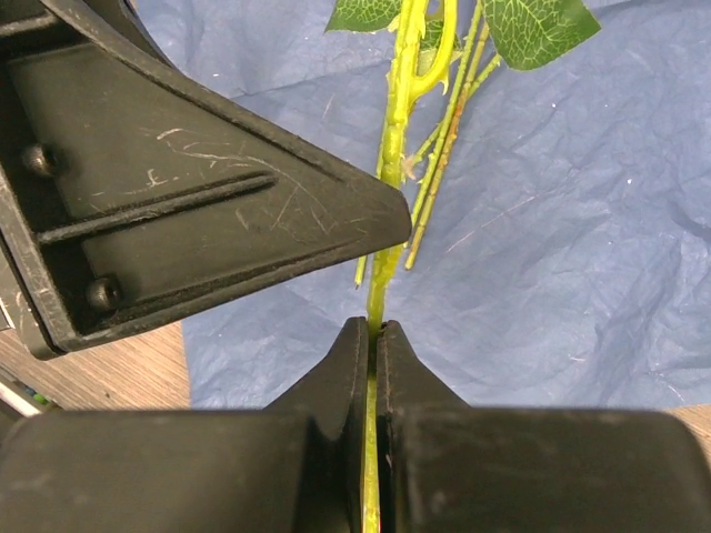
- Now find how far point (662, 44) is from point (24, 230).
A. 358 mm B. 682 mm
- A.
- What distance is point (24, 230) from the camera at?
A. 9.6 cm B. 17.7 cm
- A.
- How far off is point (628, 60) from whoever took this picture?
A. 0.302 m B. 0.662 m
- A.
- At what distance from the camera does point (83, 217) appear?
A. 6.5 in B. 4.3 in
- B.
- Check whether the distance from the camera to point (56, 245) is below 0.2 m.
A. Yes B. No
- A.
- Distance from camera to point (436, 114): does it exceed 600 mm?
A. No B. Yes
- A.
